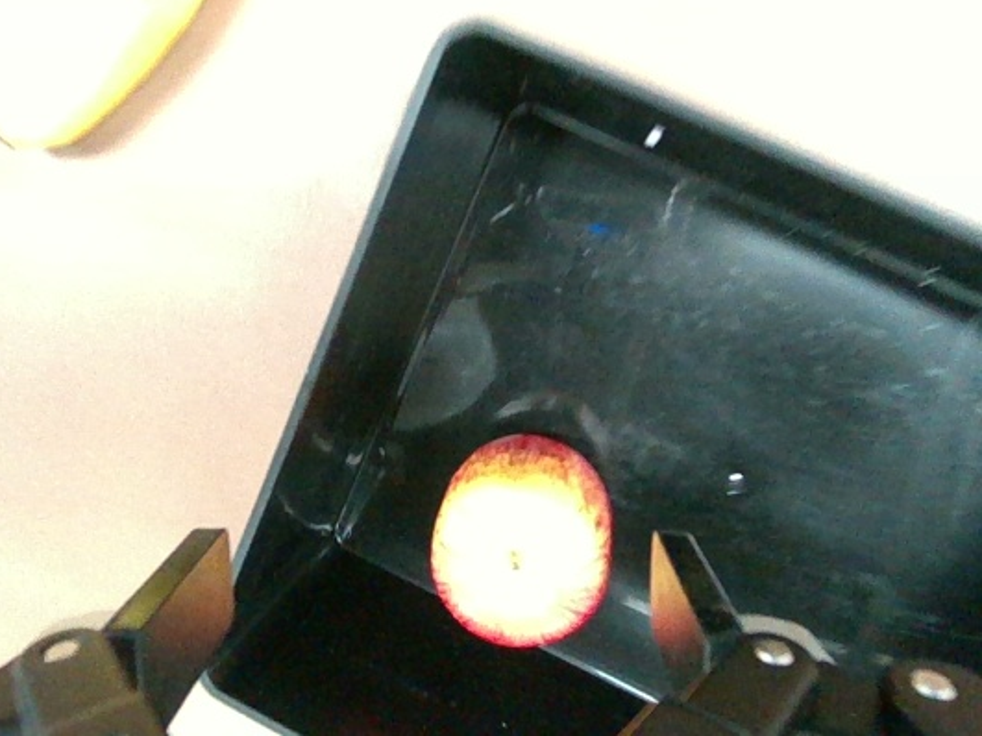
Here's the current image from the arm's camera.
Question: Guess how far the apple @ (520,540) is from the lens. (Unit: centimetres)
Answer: around 25.7 cm

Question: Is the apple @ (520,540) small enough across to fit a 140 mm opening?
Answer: yes

